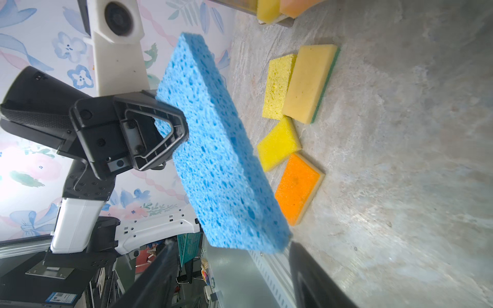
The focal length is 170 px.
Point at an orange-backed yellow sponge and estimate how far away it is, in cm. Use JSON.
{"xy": [302, 179], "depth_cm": 30.5}
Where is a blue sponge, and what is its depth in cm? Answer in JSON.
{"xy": [233, 202], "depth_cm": 10.8}
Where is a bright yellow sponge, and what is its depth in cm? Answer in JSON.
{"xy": [281, 65], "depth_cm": 36.2}
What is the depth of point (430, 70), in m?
0.181
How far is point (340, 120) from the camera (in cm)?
26.5
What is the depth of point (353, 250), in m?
0.248
